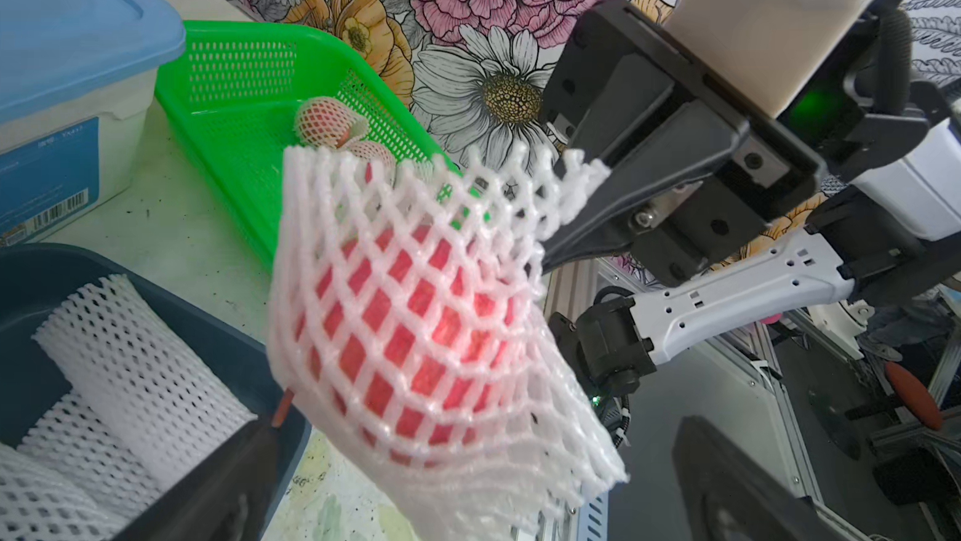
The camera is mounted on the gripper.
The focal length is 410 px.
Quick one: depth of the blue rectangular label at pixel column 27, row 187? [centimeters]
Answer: 29.6cm
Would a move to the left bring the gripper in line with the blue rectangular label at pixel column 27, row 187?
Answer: yes
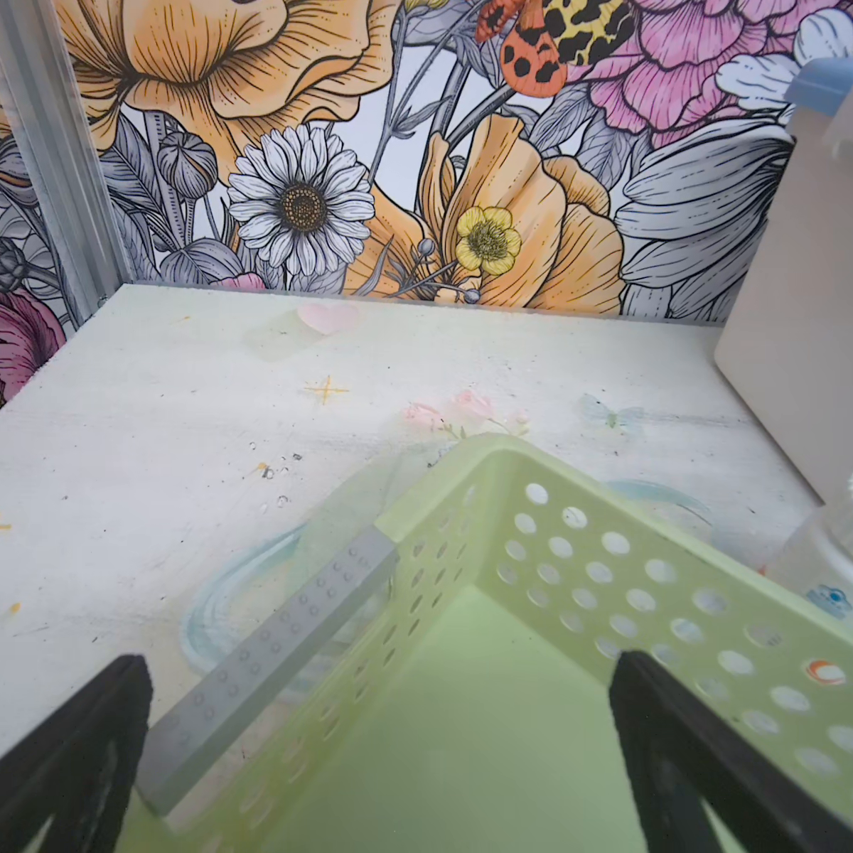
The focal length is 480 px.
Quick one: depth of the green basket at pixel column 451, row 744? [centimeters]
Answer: 17.5cm
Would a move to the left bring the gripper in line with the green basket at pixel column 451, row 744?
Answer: no
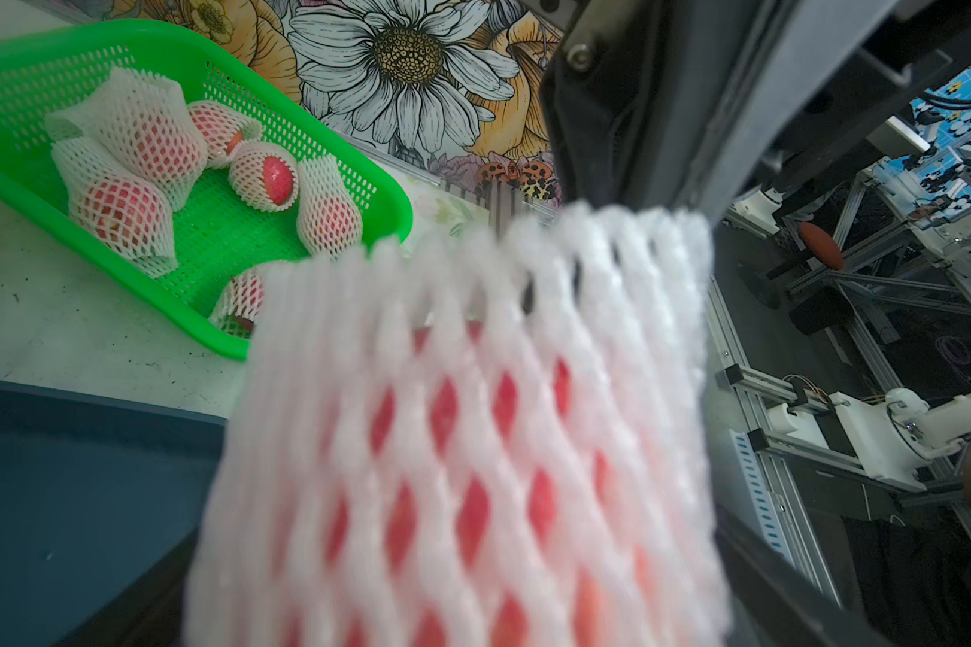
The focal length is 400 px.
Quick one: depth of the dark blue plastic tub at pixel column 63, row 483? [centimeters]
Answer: 29.5cm
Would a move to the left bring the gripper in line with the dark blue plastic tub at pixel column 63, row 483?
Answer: yes
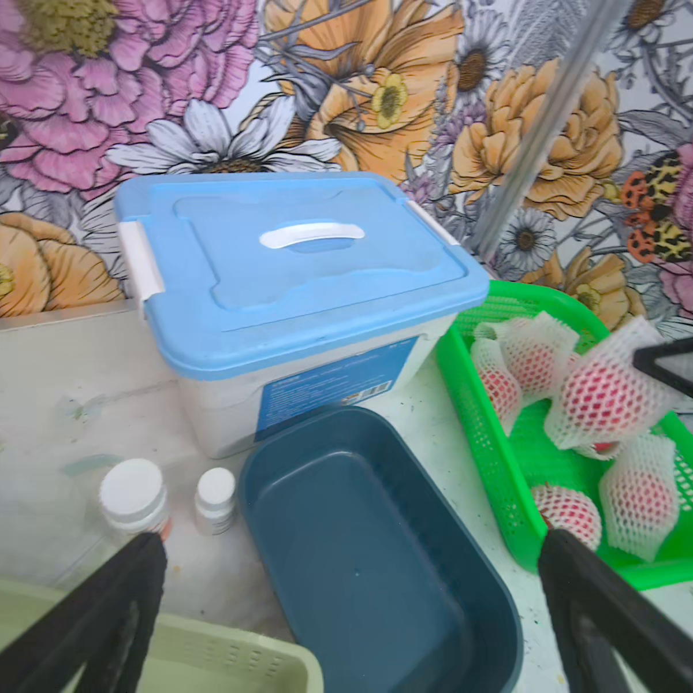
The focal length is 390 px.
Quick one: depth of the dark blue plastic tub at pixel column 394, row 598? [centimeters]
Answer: 35.0cm
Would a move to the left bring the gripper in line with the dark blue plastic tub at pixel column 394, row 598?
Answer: no
